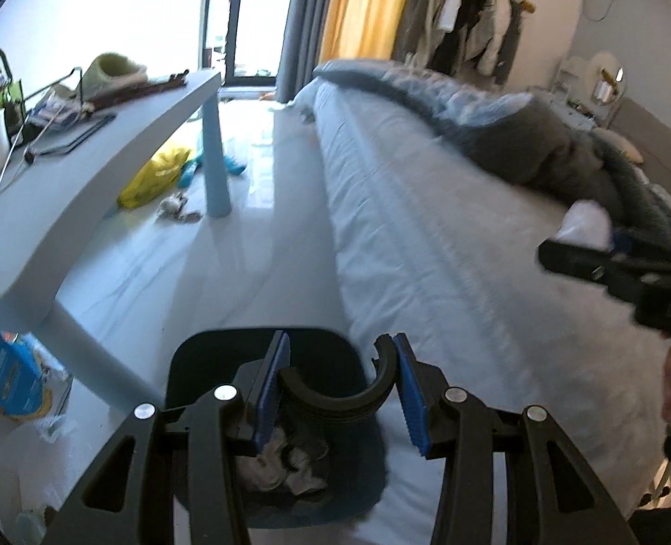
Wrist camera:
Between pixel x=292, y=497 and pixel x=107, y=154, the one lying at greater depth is pixel x=292, y=497.
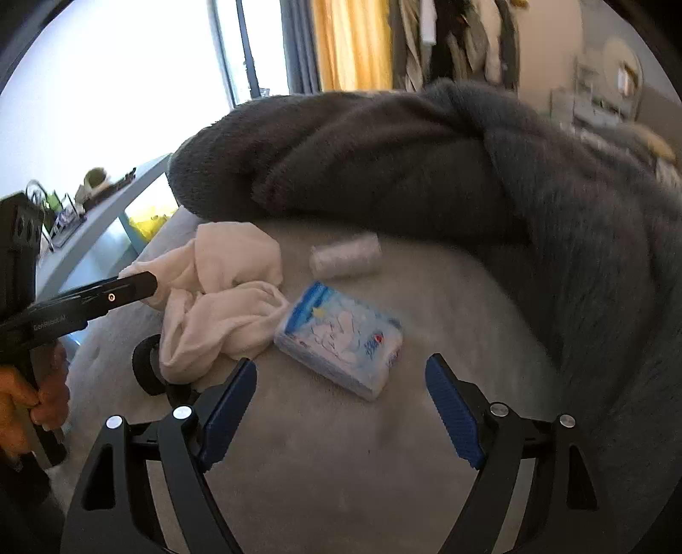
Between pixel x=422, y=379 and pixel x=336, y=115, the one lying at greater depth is pixel x=336, y=115.
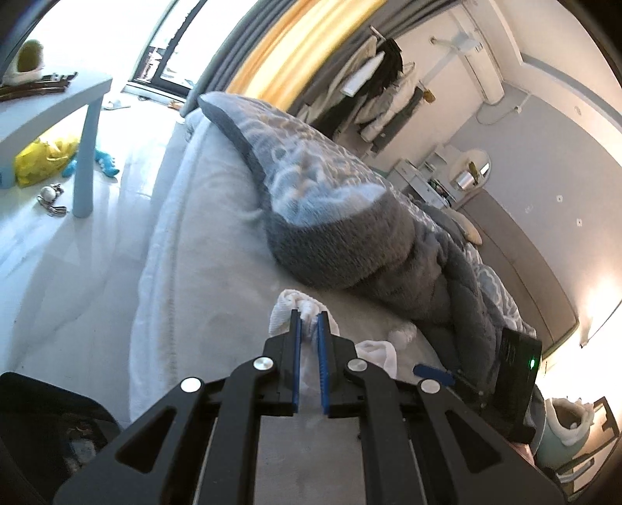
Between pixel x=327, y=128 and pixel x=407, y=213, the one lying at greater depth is pixel x=327, y=128.
